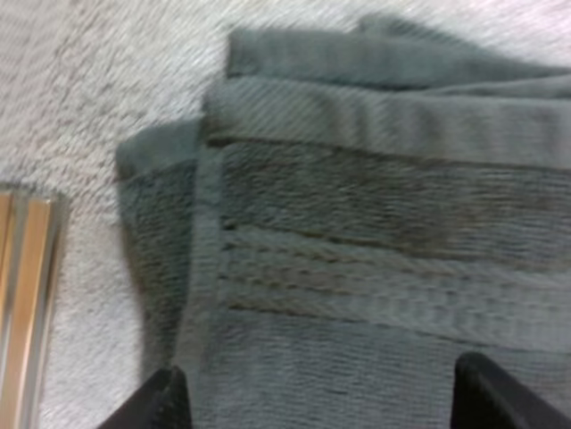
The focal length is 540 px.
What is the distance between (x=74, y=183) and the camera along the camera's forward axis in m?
0.191

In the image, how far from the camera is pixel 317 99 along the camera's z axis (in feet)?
0.633

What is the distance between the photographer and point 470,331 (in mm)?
203

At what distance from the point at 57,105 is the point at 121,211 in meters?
0.042

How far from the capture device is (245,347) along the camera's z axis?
0.199m

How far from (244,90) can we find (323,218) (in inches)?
2.09

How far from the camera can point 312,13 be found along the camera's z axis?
19.0 cm

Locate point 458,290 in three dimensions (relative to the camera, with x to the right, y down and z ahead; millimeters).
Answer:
(60, 25, 202)

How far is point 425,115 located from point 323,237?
0.057 meters

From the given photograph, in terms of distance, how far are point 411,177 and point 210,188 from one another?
0.239ft

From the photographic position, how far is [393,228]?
0.650 ft

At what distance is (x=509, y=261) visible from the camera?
0.662 ft

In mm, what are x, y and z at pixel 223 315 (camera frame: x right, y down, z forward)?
(-27, 33, 197)

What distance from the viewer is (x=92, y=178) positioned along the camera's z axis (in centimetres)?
19.1

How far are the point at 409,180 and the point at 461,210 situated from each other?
22 mm

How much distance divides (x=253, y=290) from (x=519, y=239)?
9.9cm

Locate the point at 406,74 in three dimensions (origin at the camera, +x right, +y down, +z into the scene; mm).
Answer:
(39, -54, 196)

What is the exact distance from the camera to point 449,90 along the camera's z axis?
0.197m
